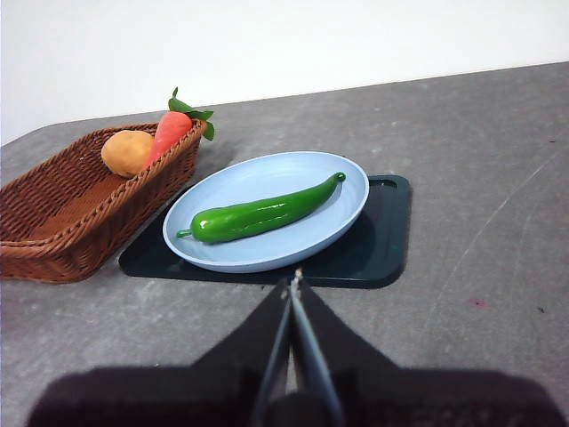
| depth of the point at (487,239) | 31.8 centimeters |
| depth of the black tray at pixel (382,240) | 33.6 centimeters |
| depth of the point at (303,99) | 73.5 centimeters |
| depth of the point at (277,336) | 9.2 centimeters |
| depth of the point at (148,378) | 5.5 centimeters |
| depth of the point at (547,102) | 50.7 centimeters |
